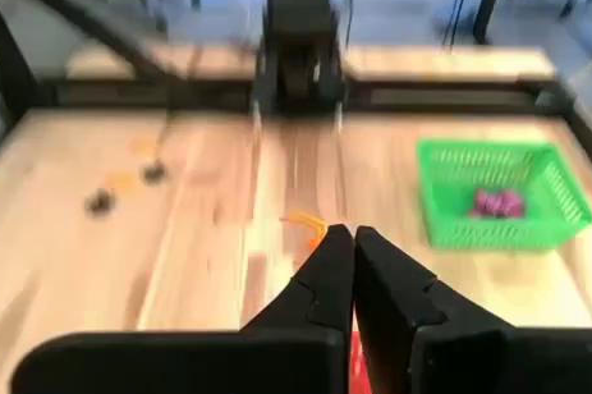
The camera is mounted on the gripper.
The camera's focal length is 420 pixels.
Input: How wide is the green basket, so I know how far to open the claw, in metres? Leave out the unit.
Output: 0.156
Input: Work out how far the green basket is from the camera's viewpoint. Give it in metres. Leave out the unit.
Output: 0.461
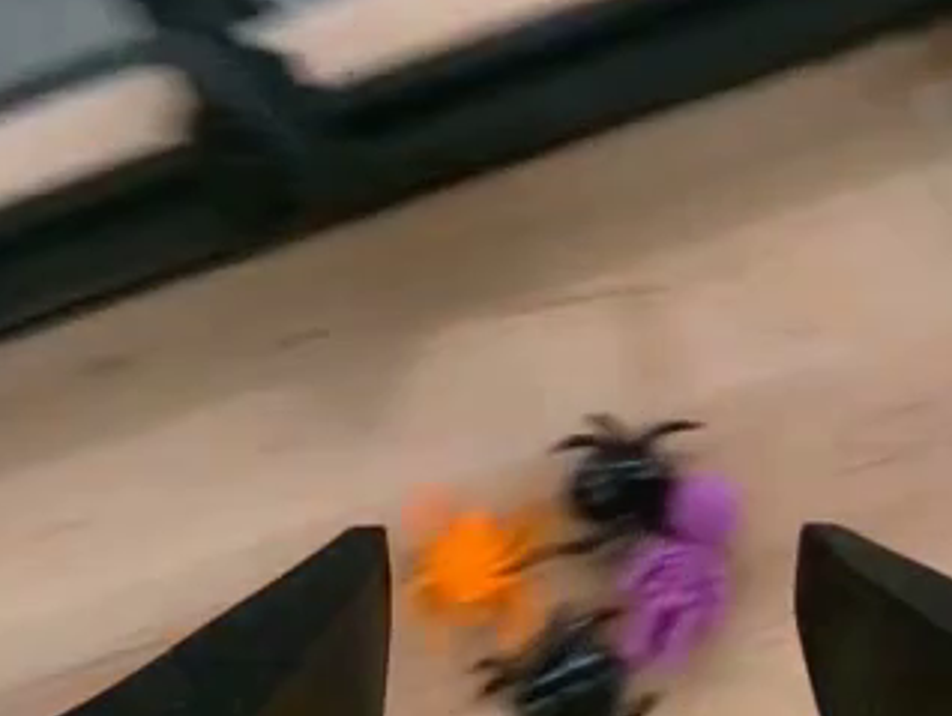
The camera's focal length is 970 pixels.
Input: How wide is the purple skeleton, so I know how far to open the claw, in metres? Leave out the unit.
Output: 0.018
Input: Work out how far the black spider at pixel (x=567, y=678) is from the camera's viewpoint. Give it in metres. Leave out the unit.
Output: 0.175
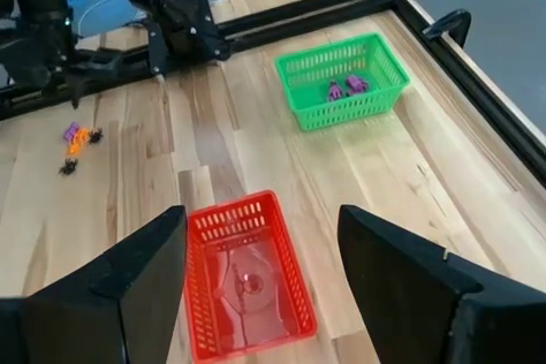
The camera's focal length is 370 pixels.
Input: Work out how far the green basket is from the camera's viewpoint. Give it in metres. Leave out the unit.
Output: 0.549
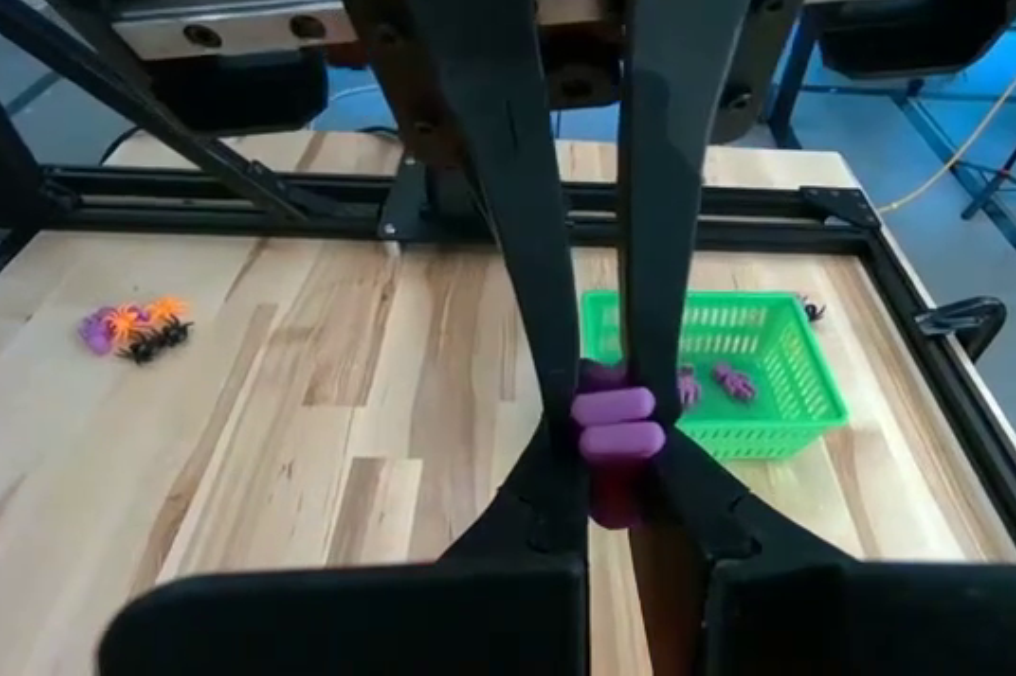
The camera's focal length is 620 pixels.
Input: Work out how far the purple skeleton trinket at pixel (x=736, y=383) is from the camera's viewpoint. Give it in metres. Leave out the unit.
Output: 0.438
